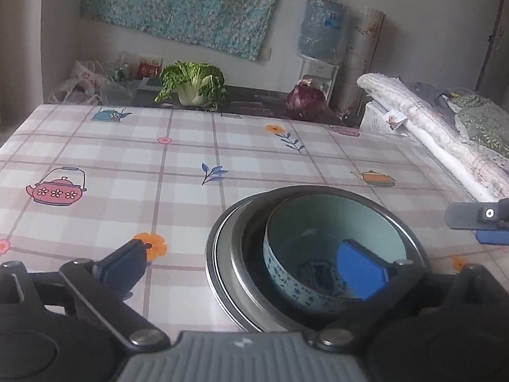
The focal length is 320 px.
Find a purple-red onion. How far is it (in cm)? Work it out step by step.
Position in the image: (304, 102)
Edge pixels: (289, 93), (320, 113)
Span in the image = √((320 − 289)² + (113 − 93)²) = 37 px
True span ≈ 8.9 cm
Depth = focal length × true span / span in the image = 320 × 8.9 / 37 = 77.0 cm
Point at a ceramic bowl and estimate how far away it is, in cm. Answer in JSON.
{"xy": [307, 227], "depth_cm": 27.6}
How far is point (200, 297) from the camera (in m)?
0.252
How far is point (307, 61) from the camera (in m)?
1.944
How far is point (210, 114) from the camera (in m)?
0.588
